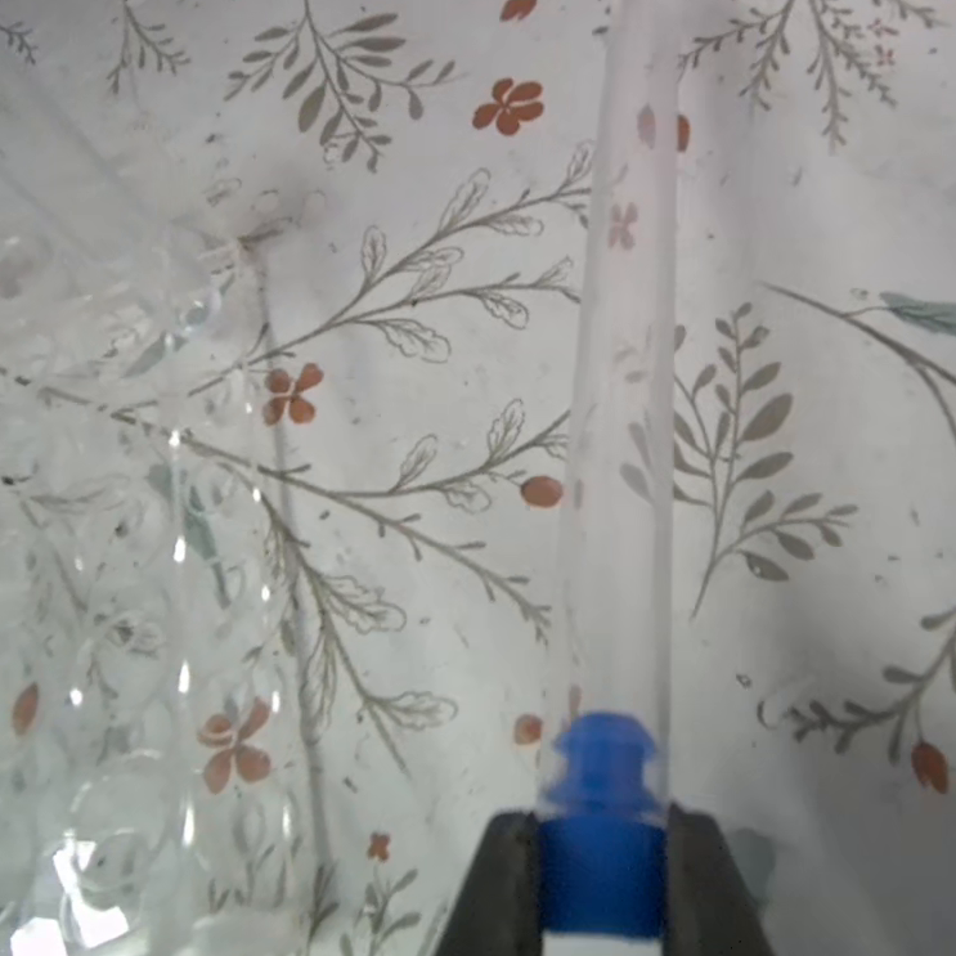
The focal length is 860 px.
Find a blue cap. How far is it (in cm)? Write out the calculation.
Pixel: (600, 839)
Opposite edges: (542, 825), (660, 825)
Size in pixels = 660 - 542 = 118 px
Actual size ≈ 1.2 cm
Depth = focal length × actual size / size in pixels = 860 × 1.2 / 118 = 8.7 cm
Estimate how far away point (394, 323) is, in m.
0.18
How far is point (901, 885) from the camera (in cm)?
12.3
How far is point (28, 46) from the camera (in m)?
0.24
